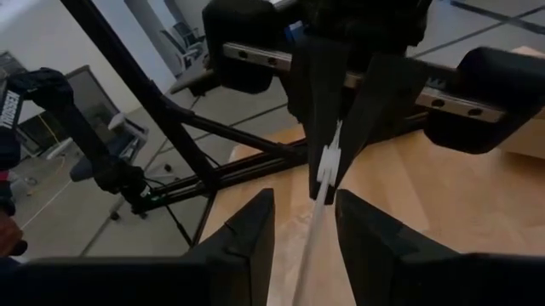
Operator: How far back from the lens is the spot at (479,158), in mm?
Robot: About 428 millimeters
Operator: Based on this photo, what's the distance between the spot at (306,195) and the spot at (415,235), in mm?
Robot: About 472 millimeters
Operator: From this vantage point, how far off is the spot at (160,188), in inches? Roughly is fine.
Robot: About 31 inches
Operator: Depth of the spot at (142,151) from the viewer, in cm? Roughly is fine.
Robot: About 330 centimeters
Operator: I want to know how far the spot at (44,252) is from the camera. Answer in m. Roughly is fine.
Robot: About 2.31 meters
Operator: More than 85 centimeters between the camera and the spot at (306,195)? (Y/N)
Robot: N
